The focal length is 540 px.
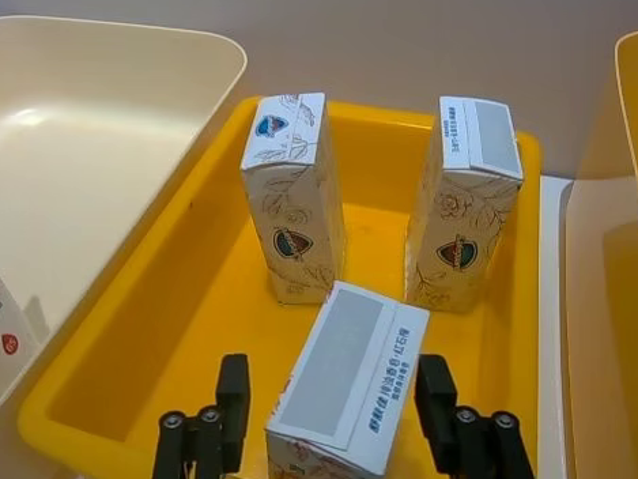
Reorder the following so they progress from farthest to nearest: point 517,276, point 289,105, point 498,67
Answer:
point 498,67 → point 289,105 → point 517,276

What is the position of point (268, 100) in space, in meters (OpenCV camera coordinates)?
(-0.026, -0.071, 0.276)

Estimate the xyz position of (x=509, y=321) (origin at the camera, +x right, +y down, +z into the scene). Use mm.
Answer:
(79, 34, 223)

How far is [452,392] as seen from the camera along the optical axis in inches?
6.30

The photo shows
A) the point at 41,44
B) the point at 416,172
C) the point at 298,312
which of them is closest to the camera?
the point at 298,312

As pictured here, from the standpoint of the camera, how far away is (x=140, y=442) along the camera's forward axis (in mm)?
249

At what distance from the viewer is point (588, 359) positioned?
240 mm

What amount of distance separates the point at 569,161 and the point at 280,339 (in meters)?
0.25

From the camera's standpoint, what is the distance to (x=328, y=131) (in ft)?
0.93

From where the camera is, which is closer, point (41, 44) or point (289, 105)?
point (289, 105)

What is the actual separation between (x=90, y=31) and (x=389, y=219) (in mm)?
272

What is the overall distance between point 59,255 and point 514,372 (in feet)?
0.94

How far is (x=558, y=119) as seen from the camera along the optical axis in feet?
1.22

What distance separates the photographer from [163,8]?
0.39 m

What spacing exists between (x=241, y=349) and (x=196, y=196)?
8.5 cm

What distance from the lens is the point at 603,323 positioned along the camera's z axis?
22.4 centimetres

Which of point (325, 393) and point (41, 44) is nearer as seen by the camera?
point (325, 393)

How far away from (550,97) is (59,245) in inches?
13.42

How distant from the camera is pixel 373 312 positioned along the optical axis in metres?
0.18

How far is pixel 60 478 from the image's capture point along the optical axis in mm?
235

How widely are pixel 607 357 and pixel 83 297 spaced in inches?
8.35

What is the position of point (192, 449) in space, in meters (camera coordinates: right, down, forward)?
(-0.035, 0.057, 0.142)
